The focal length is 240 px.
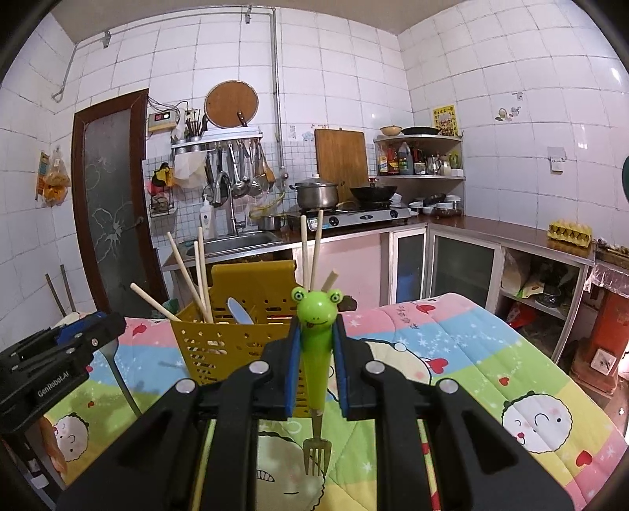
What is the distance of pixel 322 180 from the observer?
132.3cm

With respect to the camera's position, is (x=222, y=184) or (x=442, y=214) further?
(x=442, y=214)

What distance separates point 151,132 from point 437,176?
2.03m

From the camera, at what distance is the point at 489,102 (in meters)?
1.16

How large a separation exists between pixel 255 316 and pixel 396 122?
86.68 inches

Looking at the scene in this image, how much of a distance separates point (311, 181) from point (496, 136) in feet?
4.66

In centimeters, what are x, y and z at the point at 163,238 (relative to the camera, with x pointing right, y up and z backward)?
(-99.4, 13.2, -136.4)

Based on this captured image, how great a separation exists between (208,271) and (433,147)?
6.114 ft

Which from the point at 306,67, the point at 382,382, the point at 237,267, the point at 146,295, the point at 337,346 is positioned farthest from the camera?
the point at 306,67

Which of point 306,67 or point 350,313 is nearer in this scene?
point 350,313

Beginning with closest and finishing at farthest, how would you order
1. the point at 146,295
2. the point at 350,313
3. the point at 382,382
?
the point at 382,382 → the point at 146,295 → the point at 350,313

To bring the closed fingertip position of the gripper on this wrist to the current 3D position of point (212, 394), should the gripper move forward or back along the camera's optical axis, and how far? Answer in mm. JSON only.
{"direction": "back", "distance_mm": 59}

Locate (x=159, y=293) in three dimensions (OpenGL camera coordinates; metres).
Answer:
(-1.086, -0.249, -1.426)

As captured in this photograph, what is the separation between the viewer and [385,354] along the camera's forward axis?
314mm

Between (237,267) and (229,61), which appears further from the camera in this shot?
(229,61)

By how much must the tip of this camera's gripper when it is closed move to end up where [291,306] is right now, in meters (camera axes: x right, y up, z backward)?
(-0.029, -0.020, -0.151)

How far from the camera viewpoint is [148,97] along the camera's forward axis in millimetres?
1066

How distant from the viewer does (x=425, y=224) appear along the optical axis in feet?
4.73

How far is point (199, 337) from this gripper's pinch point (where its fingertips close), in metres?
0.15

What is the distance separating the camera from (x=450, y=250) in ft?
4.34

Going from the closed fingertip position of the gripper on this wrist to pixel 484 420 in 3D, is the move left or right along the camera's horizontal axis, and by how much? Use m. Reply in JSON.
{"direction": "right", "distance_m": 0.049}

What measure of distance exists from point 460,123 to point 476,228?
98.9 centimetres

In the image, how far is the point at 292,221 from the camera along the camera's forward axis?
1.44 meters

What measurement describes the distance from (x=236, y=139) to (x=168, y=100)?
599 millimetres

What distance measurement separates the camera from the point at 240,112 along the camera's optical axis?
1349 millimetres

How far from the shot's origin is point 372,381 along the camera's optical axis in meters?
0.07

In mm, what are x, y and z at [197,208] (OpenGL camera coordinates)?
(-761, 318, -1415)
